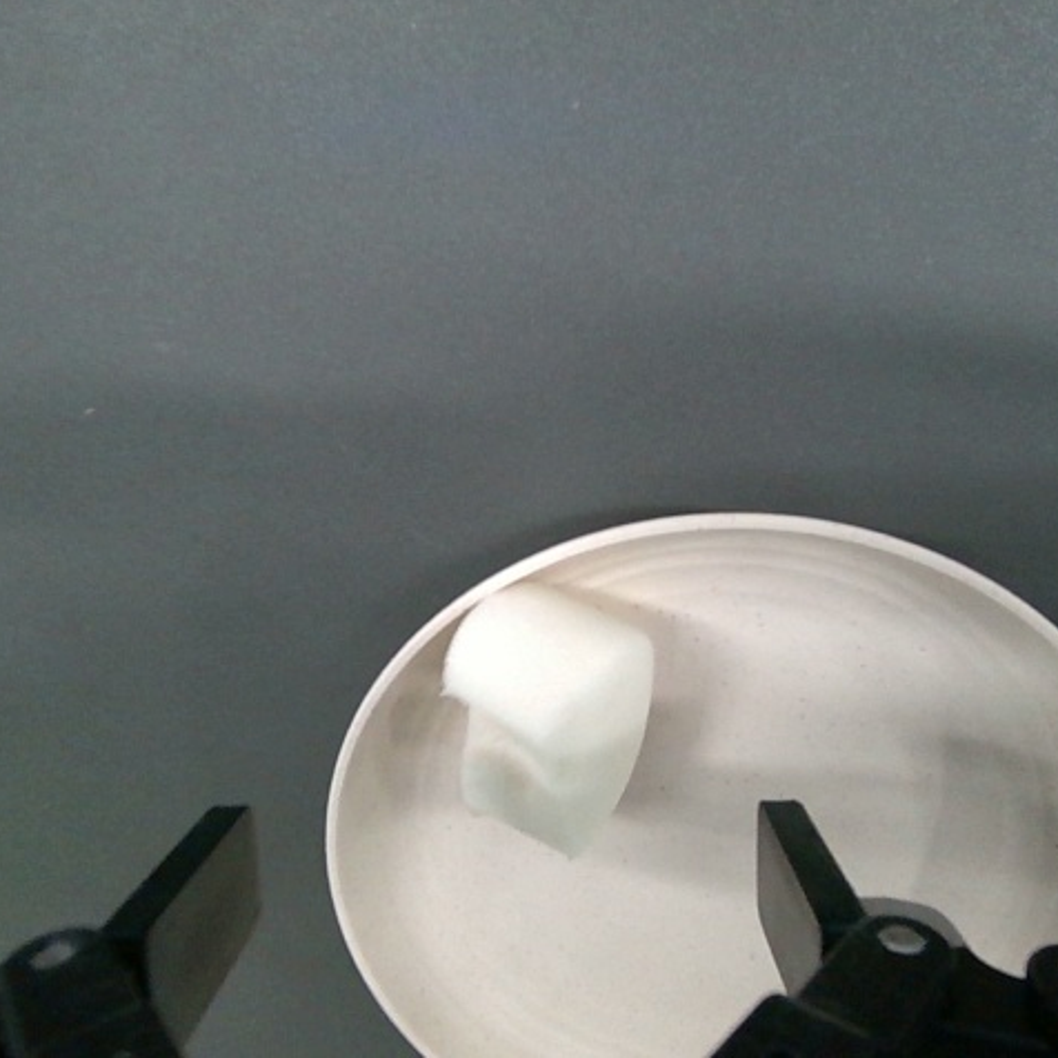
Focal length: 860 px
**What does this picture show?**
A robot gripper's two dark jaws reach over a pale, round dish holding a single soft-looking white object, all on a dark grey surface.

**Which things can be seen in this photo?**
A pale round plate, a white lump with rounded edges, a dark grey surface and two black gripper fingers.

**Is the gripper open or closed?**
The gripper is open.

**Before the grasp: does the thing at column 545, row 714 fit within a 2 cm grip aperture? (Y/N)**
N

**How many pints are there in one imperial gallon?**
There are eight pints in one imperial gallon.

**Work out how far the thing at column 545, row 714 is from the camera's viewpoint. In cm, please. Leave out the unit.**
18.8

